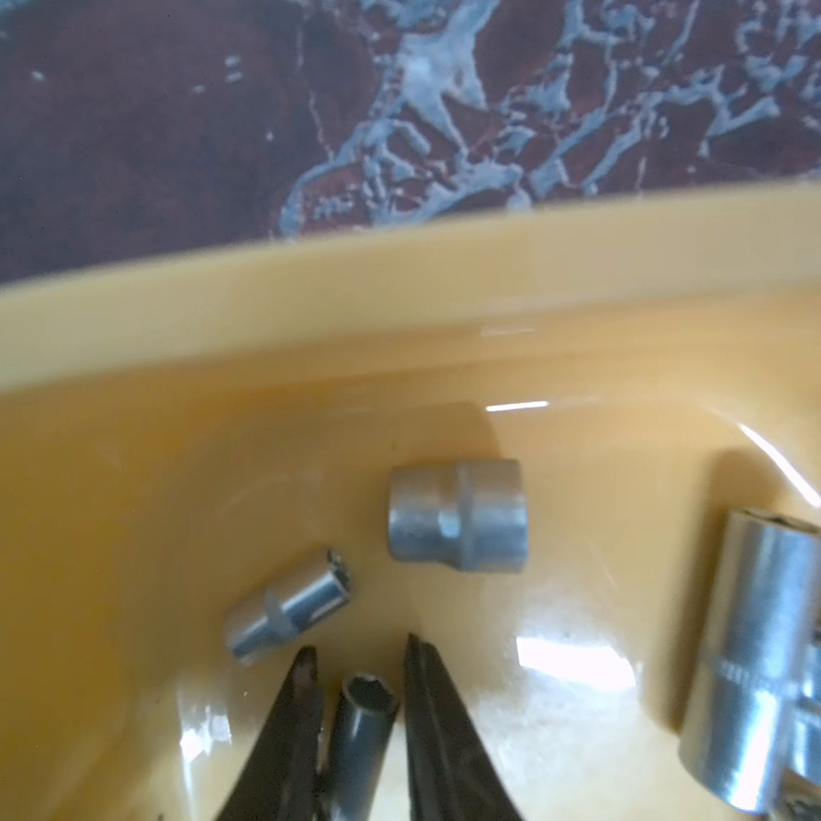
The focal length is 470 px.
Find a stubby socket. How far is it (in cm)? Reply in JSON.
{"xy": [458, 515], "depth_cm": 8.1}
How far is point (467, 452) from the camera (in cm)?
9.2
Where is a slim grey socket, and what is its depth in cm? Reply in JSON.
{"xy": [359, 737], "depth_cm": 8.6}
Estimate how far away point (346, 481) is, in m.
0.092
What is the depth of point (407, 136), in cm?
9.1
